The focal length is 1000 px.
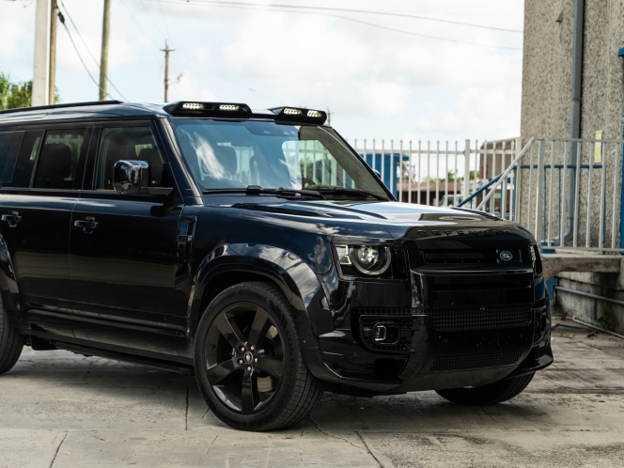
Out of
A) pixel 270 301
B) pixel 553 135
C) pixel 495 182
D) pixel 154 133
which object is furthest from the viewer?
pixel 553 135

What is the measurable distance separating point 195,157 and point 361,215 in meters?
1.29

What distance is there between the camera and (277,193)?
20.4 feet

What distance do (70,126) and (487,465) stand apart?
386cm

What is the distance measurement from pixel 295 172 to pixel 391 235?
141 cm

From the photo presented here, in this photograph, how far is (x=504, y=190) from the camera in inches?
475

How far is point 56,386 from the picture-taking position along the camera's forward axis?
7103 mm

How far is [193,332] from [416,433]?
1438 millimetres

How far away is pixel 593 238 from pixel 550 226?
5.21 ft

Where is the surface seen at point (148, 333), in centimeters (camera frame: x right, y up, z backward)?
(-102, -62, -621)

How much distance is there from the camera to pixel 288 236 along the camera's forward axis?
544 cm

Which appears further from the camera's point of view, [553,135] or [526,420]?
[553,135]

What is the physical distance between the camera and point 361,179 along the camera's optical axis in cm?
697

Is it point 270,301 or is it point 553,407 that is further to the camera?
point 553,407

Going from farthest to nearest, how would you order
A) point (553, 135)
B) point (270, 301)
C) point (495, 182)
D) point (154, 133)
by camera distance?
point (553, 135) > point (495, 182) > point (154, 133) > point (270, 301)

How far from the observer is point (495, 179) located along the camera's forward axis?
12.9 meters

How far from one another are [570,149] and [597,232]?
1.13 meters

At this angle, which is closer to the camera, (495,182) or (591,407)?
(591,407)

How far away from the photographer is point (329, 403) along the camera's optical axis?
21.8ft

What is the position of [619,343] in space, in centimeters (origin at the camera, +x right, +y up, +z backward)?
(313, -111, -1017)

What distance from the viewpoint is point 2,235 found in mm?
7308

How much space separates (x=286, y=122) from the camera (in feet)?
22.6

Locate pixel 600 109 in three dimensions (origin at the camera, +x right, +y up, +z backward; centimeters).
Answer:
(356, 154, -1233)
